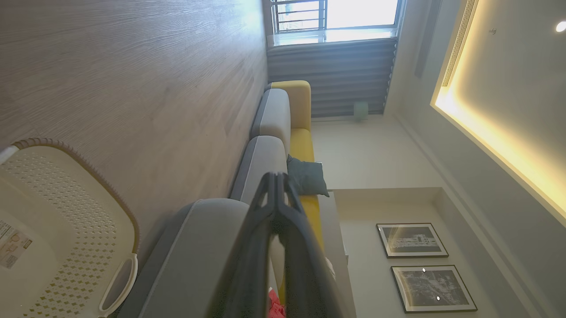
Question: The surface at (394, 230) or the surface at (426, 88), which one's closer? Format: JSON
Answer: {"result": "surface at (394, 230)"}

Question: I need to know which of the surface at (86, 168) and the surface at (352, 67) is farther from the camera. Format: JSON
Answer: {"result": "surface at (352, 67)"}

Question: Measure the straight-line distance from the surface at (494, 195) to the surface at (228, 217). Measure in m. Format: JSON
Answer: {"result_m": 2.64}

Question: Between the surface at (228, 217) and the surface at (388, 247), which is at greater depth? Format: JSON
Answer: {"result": "surface at (388, 247)"}

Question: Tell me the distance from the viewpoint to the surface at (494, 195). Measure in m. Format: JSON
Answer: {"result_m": 2.03}

